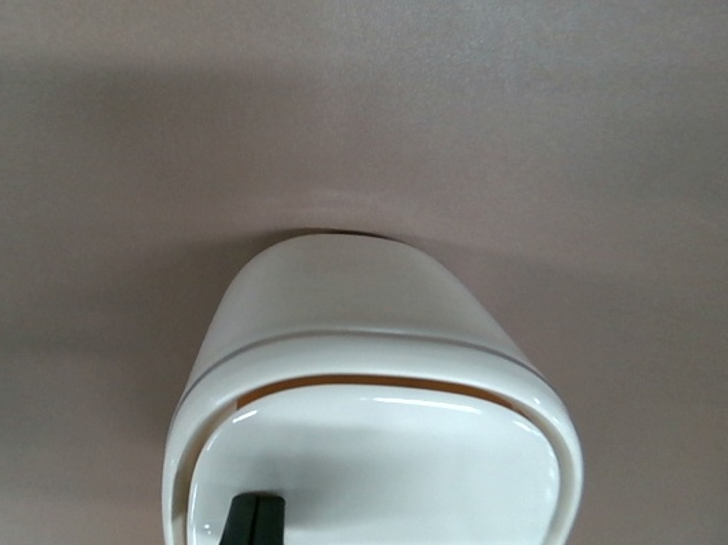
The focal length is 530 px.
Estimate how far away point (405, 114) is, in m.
0.237
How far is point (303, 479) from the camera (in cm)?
14.9
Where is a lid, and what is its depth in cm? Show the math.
Pixel: (431, 485)
Opposite edges: (207, 442), (550, 525)
Apparent span = √((550 - 207)² + (525 - 442)²) = 353 px
Physical span ≈ 10.7 cm
Depth = focal length · physical span / apparent span = 530 · 10.7 / 353 = 16.1 cm
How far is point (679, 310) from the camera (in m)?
0.277
